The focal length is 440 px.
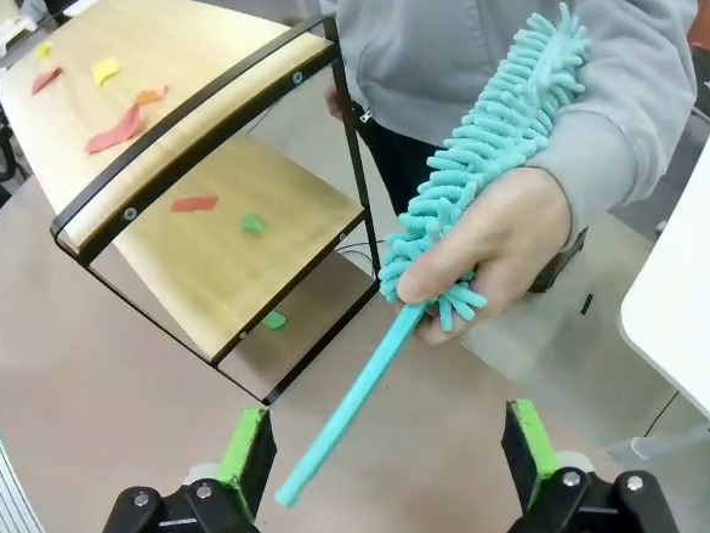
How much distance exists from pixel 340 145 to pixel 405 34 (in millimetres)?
1411

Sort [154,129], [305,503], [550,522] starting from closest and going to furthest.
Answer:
[550,522], [154,129], [305,503]

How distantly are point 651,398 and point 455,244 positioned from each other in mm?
1344

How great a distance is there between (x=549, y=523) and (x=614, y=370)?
1.394 metres

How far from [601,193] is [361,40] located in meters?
0.453

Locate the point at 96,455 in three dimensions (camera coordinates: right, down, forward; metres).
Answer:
(-0.352, 0.253, 0.480)

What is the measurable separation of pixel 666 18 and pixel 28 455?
0.938 m

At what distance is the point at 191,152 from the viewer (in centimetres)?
22.7

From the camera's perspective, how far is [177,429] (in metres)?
0.490

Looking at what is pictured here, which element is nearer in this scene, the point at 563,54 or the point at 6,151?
the point at 563,54

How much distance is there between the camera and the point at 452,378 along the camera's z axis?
18.85 inches

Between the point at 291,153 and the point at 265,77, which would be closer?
the point at 265,77

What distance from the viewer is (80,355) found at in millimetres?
558

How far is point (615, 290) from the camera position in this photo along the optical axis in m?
1.325

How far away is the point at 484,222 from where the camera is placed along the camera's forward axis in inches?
8.81

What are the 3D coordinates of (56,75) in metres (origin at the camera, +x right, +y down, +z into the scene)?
(-0.281, -0.182, 0.317)

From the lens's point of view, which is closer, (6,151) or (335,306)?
(335,306)

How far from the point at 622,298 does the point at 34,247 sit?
1665 millimetres

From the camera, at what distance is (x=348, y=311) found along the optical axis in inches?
20.88

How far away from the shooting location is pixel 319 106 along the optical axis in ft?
6.661

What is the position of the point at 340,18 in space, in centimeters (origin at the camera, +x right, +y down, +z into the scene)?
(-2.3, -37.2, 58.5)

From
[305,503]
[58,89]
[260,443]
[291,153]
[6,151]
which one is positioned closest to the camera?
[260,443]

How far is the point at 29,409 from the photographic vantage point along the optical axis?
1.716 ft
